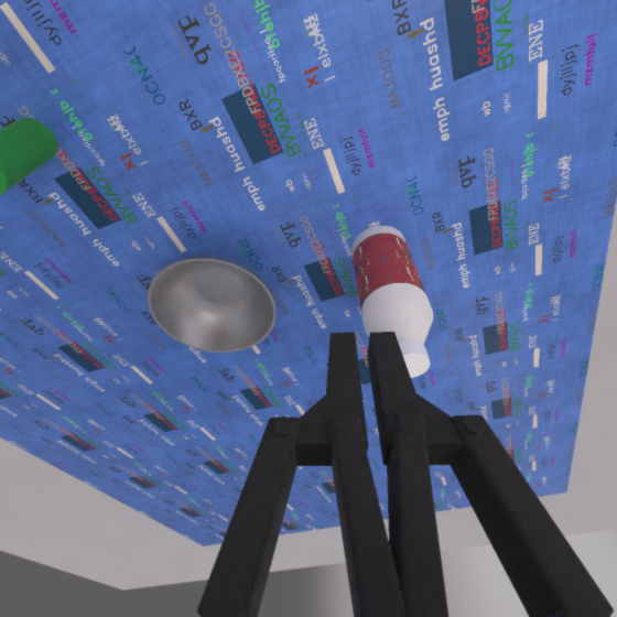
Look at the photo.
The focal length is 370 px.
the bowl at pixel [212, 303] offset from gripper (L/R) - left by 0.135 m
gripper tip distance to the cylinder - 0.329 m
fingertip proximity winner the bottle vs the spot at pixel [387, 104] - the bottle
L/R of the spot at pixel [448, 184] w.r.t. gripper - right
remaining TCP advance to the bowl - 0.259 m
the spot at pixel [257, 251] lateral displacement from the jaws - left by 0.074 m
fingertip approach offset of the spot at pixel [257, 251] - 0.266 m
depth of the spot at pixel [448, 184] - 0.363 m
